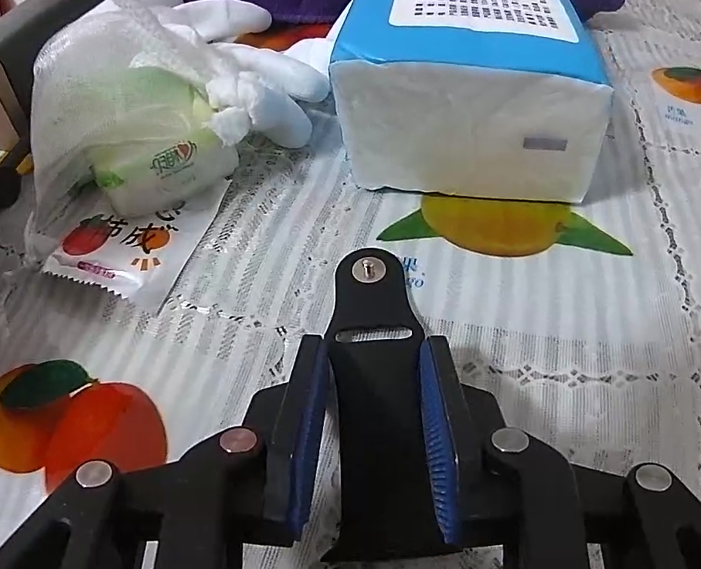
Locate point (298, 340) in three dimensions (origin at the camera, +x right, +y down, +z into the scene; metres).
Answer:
(-0.015, 0.017, 0.138)

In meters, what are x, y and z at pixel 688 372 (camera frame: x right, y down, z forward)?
(0.100, 0.030, 0.115)

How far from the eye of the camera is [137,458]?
120 mm

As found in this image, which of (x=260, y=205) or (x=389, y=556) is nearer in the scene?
(x=389, y=556)

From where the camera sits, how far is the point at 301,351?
0.11 m

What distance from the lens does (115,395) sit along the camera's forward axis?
5.19 inches

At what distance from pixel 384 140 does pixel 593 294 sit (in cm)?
8.5

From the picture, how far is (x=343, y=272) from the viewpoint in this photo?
0.478 feet

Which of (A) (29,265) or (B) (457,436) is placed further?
(A) (29,265)

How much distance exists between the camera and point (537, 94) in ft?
0.41

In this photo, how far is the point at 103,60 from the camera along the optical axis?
0.571 ft

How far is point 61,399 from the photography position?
132mm

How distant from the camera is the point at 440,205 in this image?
0.17 metres

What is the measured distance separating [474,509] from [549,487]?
12mm

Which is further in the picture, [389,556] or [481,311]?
[481,311]

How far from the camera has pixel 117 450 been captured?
0.12m

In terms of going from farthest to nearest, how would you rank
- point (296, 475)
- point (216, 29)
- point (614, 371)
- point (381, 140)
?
point (216, 29), point (381, 140), point (614, 371), point (296, 475)

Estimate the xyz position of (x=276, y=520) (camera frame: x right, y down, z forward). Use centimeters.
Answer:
(-1.2, 3.6, 6.6)

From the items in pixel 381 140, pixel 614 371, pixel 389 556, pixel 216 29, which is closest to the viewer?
pixel 389 556

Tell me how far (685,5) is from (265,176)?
0.39 meters

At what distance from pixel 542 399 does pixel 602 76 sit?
0.10m

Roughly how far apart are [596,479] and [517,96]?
10.8cm

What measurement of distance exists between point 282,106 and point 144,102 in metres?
0.06
